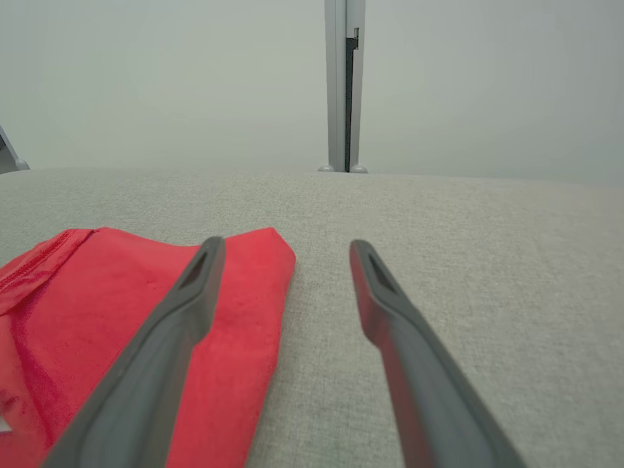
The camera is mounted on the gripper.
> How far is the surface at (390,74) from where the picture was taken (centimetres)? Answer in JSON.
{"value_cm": 57.7}
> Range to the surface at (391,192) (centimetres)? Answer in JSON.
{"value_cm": 35.1}
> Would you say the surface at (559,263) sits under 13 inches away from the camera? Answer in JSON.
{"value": true}
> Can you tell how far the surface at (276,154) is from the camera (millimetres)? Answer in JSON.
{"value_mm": 709}
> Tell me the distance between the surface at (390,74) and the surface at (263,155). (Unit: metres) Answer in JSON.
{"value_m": 0.310}
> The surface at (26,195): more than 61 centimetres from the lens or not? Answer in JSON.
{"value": false}
